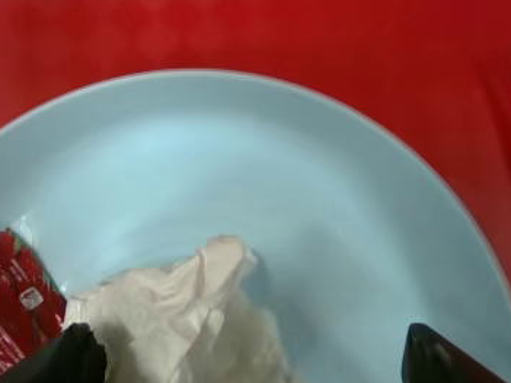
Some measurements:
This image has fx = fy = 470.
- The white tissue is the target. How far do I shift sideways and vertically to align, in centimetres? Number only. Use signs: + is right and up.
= -1, -2
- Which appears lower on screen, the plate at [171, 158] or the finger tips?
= the finger tips
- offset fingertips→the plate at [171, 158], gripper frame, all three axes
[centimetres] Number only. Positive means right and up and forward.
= -3, 1, 7
